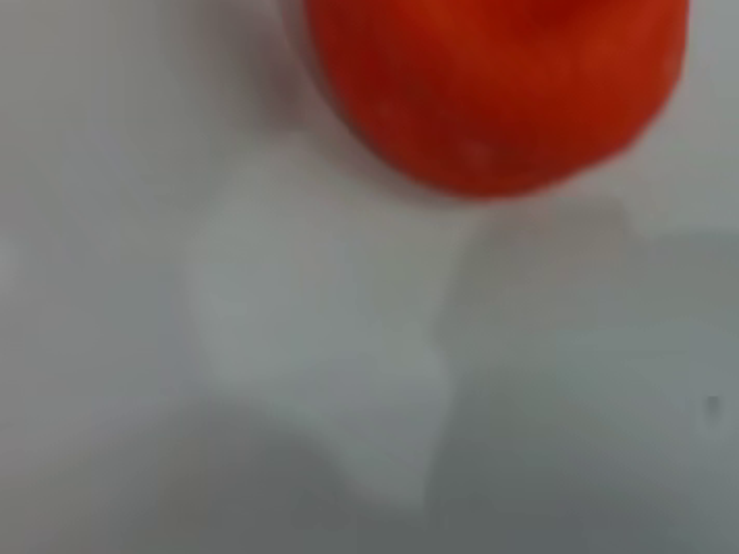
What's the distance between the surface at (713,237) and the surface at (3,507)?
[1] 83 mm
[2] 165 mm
2
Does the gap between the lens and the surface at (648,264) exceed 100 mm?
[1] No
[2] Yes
2
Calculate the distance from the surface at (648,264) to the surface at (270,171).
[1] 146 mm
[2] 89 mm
2
